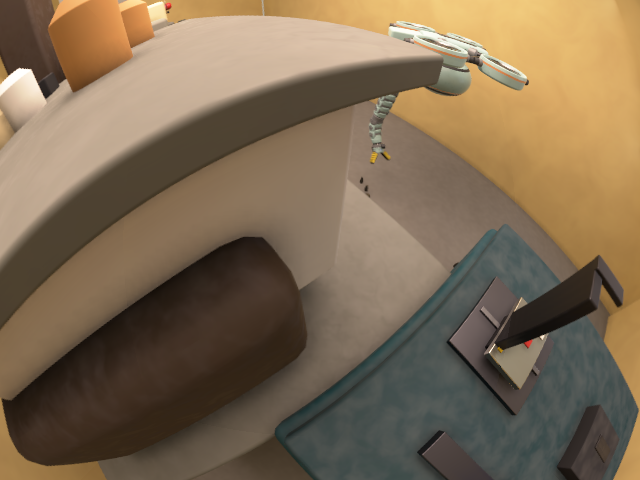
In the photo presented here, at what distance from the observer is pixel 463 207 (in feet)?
5.609

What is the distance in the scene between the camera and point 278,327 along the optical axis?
22.0 cm

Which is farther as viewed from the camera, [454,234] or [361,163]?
[361,163]

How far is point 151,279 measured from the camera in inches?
7.35

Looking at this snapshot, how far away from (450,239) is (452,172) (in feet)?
2.464

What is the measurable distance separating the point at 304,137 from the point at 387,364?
13.22 inches

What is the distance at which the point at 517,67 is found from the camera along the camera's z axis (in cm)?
111.5

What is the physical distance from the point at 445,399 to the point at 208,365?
1.149 feet

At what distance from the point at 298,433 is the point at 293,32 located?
478 millimetres

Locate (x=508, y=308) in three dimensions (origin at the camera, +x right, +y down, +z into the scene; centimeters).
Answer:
(35.8, 13.0, 36.9)

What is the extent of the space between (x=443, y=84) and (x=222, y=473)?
2208 millimetres

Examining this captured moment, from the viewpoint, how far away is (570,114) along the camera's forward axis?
3.153 feet

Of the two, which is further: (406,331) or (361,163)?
(361,163)

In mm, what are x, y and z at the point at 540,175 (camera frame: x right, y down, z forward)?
(1803, -527, 1437)

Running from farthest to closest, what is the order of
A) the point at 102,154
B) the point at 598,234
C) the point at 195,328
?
the point at 598,234 > the point at 195,328 > the point at 102,154

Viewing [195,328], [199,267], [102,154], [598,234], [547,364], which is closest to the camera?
[102,154]

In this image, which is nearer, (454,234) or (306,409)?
(306,409)

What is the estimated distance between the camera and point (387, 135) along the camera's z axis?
2180mm

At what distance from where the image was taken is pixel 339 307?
517 millimetres

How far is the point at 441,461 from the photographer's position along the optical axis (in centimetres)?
23.3

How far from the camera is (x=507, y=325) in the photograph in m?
0.315

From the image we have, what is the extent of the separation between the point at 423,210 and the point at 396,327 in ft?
4.527

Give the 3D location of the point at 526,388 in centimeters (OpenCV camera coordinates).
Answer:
(37.0, 26.6, 28.2)
